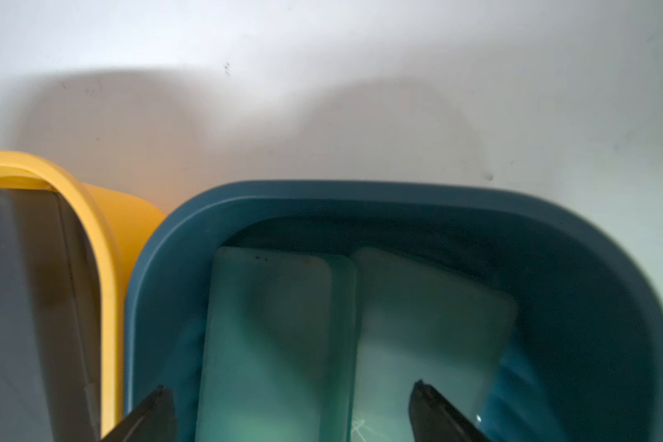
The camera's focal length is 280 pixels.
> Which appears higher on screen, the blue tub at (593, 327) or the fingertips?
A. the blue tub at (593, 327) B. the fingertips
A. the blue tub at (593, 327)
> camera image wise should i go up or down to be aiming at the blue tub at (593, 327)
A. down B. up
B. up
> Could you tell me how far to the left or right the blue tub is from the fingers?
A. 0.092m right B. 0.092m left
A. 0.092m right
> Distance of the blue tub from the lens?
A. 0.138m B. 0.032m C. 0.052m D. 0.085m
D. 0.085m
